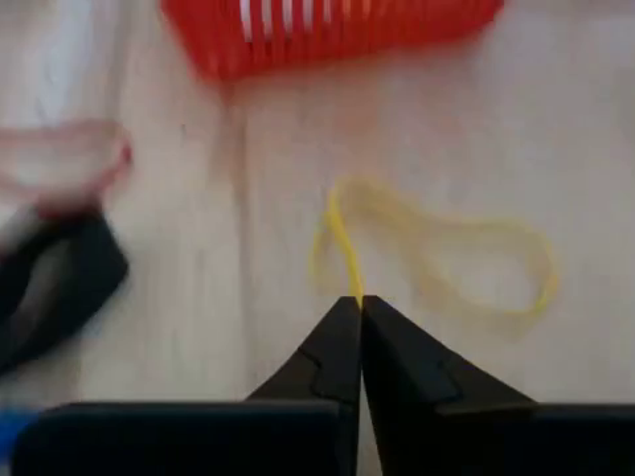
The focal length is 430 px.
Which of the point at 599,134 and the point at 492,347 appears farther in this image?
the point at 599,134

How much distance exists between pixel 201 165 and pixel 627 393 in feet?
0.473

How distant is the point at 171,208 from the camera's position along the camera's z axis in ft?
0.460

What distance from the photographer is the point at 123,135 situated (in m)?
0.157

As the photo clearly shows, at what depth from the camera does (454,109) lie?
0.167 meters

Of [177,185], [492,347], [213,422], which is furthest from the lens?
[177,185]

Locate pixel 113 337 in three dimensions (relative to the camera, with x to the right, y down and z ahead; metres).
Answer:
(-0.057, 0.028, 0.118)

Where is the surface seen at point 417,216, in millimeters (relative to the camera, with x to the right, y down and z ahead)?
(33, -7, 140)

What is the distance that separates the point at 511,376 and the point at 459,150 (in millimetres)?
81

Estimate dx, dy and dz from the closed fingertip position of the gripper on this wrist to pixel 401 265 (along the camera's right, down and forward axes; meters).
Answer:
(0.016, -0.011, 0.022)

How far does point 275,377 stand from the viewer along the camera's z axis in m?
0.064

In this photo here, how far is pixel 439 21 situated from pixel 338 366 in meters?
0.154

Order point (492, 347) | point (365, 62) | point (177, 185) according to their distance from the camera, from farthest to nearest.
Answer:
point (365, 62)
point (177, 185)
point (492, 347)

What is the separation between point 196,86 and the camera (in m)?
0.170

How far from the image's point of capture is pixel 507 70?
0.179 m

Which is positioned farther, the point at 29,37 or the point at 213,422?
the point at 29,37

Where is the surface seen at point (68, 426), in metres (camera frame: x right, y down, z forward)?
(-0.020, 0.015, 0.035)

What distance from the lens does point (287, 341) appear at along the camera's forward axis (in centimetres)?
11.8

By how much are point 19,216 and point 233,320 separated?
0.266ft

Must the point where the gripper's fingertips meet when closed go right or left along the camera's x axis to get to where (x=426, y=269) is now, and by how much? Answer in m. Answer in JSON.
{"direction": "right", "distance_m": 0.023}

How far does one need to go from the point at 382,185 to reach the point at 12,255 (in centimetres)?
11.3

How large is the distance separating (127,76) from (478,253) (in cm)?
15.2

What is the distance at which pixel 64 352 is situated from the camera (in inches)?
4.53

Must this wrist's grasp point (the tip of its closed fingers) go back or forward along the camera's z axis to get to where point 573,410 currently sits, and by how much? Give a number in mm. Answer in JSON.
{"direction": "back", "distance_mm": 75}

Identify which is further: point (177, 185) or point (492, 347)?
point (177, 185)

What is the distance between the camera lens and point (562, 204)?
14.4cm

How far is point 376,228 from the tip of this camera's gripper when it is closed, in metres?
0.037
